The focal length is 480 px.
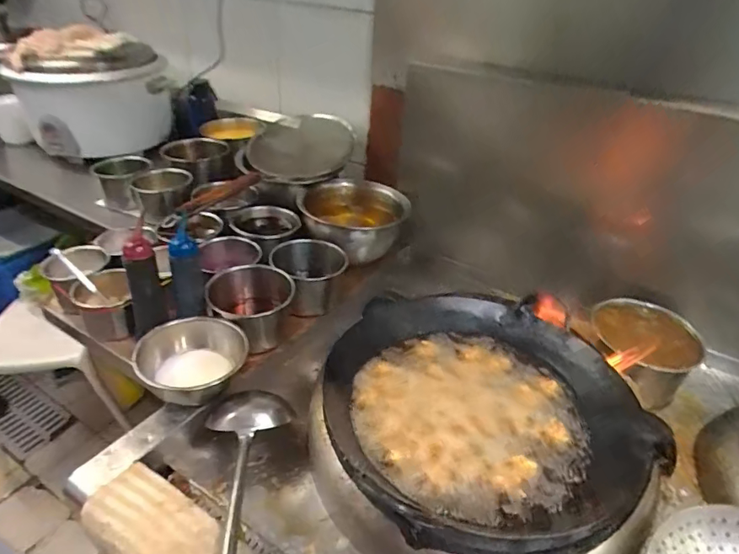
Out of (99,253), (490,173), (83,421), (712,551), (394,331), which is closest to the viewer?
(712,551)

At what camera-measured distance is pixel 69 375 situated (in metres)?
1.699

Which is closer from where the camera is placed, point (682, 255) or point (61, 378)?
point (682, 255)

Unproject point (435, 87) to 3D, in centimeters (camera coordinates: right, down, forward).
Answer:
(13.6, -39.0, 99.1)

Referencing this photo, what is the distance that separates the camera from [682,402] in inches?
35.20

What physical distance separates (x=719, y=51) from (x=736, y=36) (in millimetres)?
57

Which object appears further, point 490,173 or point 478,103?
point 490,173

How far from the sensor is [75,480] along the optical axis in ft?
2.163

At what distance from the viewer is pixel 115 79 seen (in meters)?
1.221

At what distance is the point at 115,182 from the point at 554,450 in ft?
3.667

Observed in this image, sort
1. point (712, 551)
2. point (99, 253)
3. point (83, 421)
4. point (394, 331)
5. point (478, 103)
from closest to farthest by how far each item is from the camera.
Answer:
point (712, 551)
point (394, 331)
point (99, 253)
point (478, 103)
point (83, 421)

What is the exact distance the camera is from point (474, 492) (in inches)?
24.06

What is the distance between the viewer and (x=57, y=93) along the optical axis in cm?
128.3

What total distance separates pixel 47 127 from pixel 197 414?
1073 mm

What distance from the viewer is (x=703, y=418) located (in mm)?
875

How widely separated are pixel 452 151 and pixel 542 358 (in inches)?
21.52

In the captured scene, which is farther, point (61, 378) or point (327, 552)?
point (61, 378)

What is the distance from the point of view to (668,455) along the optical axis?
698mm

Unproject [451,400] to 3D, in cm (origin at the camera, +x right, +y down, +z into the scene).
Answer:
(12.5, 18.8, 73.2)

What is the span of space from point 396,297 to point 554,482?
16.52 inches

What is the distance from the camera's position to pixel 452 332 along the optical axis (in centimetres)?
86.9

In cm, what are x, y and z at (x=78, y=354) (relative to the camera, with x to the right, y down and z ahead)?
(-80.6, 21.6, 133.3)

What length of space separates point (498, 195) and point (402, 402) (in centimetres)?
71.1
